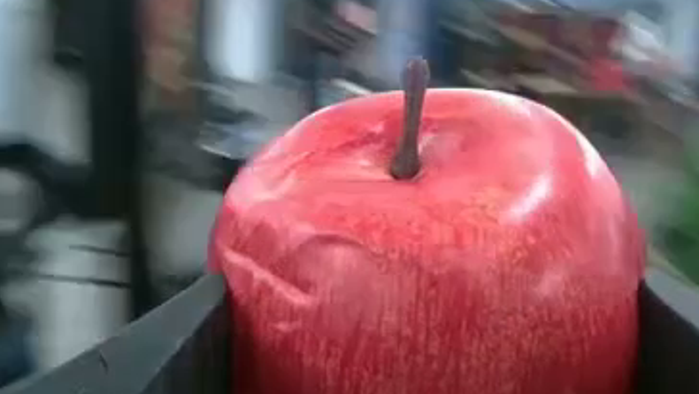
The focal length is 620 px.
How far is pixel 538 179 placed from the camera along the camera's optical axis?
0.302ft

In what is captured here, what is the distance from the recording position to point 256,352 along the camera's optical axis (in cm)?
9.4

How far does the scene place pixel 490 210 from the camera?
0.291ft

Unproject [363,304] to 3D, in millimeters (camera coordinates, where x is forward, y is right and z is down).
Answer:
(86, 2, 15)

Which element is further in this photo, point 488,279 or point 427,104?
point 427,104

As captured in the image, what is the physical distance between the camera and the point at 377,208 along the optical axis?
0.091 meters

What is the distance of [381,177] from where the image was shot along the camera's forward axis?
0.098m

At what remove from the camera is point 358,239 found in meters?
0.089

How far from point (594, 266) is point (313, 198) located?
0.042 m

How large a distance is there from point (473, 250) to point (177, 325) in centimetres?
4.1

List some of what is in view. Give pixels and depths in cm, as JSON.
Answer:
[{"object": "apple", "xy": [427, 306], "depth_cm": 8.5}]

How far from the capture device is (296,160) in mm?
104

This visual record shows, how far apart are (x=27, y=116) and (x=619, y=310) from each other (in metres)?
4.041

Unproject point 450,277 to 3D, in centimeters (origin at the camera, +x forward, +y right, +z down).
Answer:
(8.5, 1.4, 1.1)

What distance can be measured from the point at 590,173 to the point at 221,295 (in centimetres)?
6.0

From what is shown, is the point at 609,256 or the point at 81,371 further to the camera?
the point at 609,256

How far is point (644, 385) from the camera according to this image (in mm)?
89
